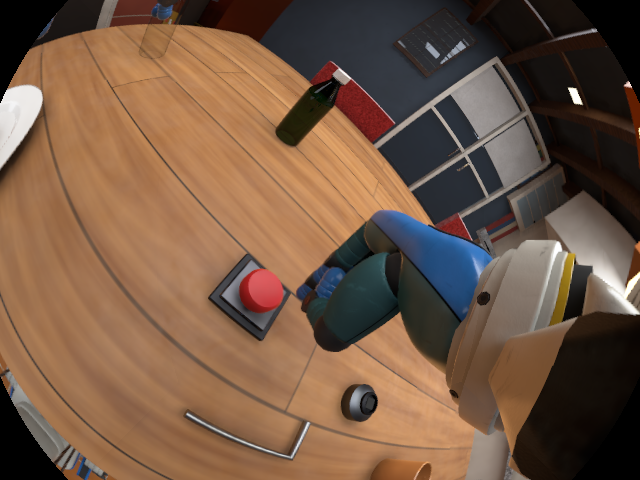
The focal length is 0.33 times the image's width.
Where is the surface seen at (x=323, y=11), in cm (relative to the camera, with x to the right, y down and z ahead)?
(5.0, -328.9, 171.5)

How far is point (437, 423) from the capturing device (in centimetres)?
31.4

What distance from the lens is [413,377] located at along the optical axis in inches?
13.00

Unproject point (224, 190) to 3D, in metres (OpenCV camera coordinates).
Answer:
(-0.124, -0.064, 0.247)

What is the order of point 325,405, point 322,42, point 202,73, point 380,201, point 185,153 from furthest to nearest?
point 322,42, point 380,201, point 202,73, point 185,153, point 325,405

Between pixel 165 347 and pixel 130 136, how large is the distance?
0.851 ft

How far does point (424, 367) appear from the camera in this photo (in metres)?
0.370

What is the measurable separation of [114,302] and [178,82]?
0.400 m

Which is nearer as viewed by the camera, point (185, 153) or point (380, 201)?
point (185, 153)

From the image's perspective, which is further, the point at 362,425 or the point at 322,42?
the point at 322,42

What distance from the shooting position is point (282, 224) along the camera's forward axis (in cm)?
29.0

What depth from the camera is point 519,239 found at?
233.3cm

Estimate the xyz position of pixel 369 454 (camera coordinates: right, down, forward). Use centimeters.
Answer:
(7.4, 31.9, 18.7)

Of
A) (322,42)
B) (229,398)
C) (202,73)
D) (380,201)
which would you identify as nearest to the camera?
(229,398)

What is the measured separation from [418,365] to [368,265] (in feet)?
1.376

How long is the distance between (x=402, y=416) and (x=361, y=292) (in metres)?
0.371

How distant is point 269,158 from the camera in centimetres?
33.5

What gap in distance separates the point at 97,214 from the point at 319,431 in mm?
340

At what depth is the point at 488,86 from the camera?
5.071 feet

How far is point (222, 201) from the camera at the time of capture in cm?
23.9

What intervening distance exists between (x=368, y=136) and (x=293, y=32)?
9.897 ft

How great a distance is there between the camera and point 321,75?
718 mm

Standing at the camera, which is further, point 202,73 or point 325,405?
point 202,73
